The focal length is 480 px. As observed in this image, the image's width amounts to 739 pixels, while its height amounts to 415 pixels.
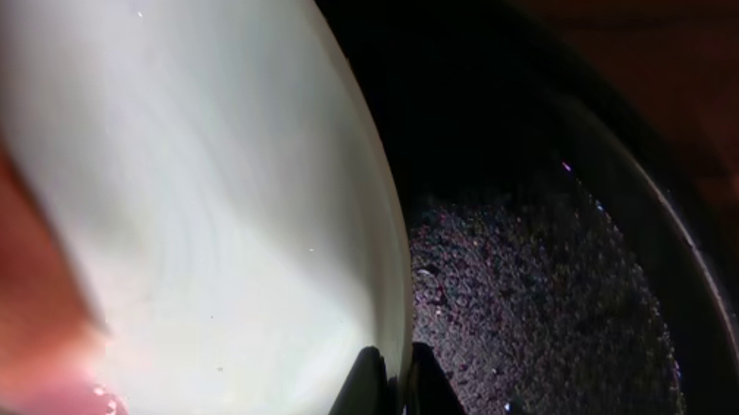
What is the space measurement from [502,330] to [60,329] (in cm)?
13.1

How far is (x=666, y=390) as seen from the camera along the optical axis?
13.7 cm

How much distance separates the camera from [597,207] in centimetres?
12.2

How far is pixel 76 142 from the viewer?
0.418ft

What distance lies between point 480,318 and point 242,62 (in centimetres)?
9.4

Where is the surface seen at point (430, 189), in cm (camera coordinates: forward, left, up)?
(12.7, -1.6, 0.5)

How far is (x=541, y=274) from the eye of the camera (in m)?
0.130

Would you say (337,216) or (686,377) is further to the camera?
(686,377)

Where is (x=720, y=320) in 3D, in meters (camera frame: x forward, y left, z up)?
(0.123, -0.094, -0.030)

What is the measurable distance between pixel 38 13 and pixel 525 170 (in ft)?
0.419

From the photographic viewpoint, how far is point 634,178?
116mm

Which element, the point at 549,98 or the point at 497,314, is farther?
the point at 497,314

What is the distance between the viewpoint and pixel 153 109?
0.393 feet

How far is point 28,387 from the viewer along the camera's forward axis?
0.480ft

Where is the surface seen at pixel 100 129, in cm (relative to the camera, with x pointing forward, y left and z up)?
(12.5, 7.0, 2.0)

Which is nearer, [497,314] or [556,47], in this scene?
[556,47]

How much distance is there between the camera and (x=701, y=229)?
0.383ft

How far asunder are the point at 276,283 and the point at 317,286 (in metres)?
0.012

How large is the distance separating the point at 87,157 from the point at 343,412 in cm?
10.3

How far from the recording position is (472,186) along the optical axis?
0.125 m

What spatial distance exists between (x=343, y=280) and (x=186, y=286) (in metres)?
0.047
